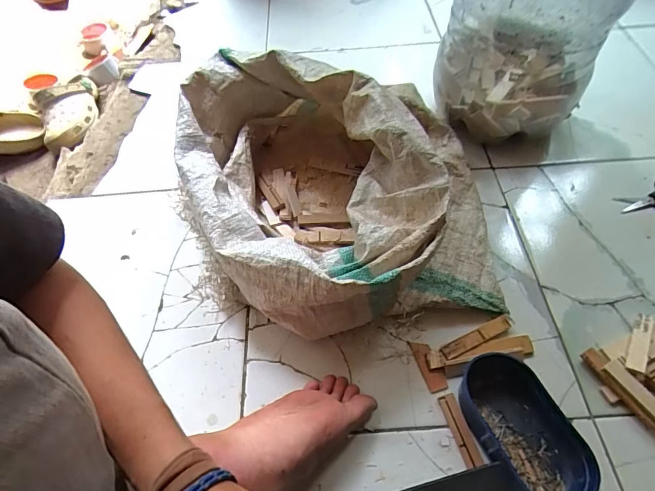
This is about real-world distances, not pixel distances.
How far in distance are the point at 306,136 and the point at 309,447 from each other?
53.8cm

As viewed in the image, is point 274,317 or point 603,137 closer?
point 274,317

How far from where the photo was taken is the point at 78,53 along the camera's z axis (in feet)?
3.50

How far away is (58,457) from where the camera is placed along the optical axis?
169mm

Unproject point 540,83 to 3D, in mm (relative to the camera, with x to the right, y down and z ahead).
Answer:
(344, -262, 660)

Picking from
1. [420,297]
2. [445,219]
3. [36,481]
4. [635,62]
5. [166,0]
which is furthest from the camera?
[166,0]

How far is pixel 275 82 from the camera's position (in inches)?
25.28

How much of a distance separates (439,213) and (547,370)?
231mm

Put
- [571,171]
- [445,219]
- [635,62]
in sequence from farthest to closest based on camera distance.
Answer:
[635,62]
[571,171]
[445,219]

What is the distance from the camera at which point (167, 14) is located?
106.1cm

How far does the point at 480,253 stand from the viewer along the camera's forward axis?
56.6 cm

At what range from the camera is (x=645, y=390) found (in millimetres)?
462

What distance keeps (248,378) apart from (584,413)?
1.291ft

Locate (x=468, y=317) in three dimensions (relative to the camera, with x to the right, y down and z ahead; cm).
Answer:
(18.0, 9.2, 52.3)

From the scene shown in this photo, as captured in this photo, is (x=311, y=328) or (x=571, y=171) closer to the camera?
(x=311, y=328)

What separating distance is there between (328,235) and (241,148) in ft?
0.62

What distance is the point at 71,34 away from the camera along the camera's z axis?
1.06 meters

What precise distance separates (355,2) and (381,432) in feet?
3.21

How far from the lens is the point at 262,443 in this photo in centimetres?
40.2

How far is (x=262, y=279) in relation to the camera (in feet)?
1.55

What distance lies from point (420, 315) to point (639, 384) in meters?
0.25

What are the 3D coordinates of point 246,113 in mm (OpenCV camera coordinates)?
(-131, -215, 664)

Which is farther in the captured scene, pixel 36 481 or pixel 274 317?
pixel 274 317
